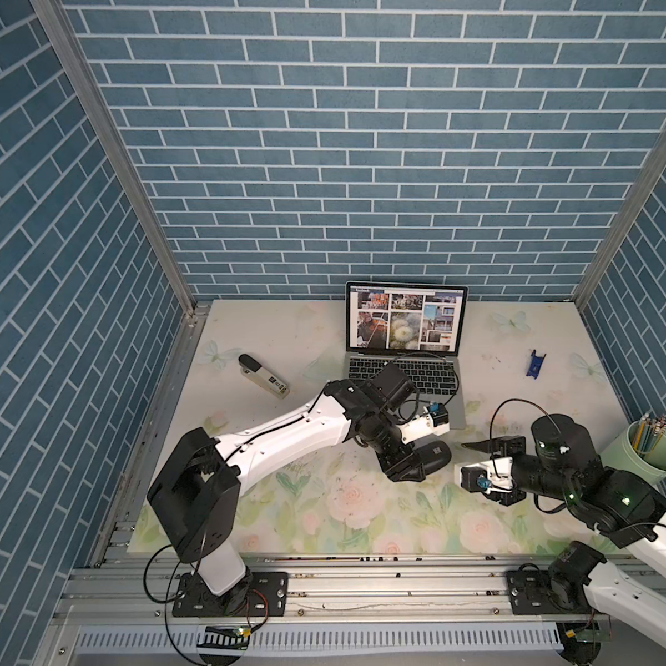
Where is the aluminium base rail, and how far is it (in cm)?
(324, 590), 77.0 cm
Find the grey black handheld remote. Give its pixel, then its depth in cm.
(250, 367), 102.6 cm
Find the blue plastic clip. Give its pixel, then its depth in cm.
(536, 361), 108.3 cm
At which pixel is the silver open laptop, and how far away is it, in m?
(422, 323), 1.048 m
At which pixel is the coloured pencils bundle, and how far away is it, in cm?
(650, 429), 78.2 cm
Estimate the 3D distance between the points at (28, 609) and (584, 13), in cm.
139.5
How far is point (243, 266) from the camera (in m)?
1.158
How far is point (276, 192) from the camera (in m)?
0.990
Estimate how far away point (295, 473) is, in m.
0.902
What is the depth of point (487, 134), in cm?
87.9
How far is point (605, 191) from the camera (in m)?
0.995
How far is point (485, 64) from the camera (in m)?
0.782
